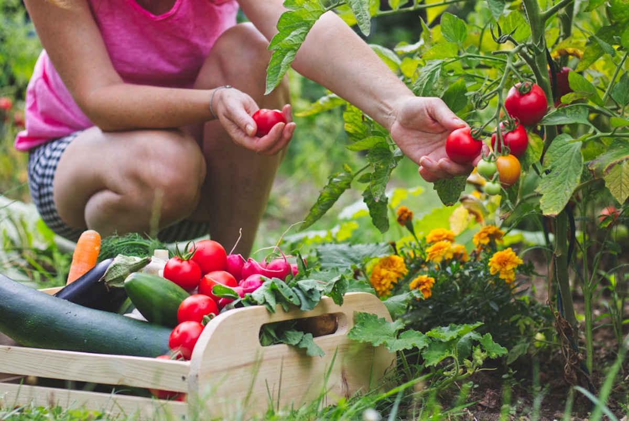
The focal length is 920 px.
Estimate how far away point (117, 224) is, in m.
1.675
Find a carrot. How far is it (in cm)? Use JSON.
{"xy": [84, 254], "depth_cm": 149.9}
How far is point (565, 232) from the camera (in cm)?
131.1
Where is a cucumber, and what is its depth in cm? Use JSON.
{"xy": [155, 297], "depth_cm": 127.9}
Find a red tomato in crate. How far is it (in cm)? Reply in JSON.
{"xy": [196, 308], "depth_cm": 125.0}
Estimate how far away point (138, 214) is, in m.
1.647
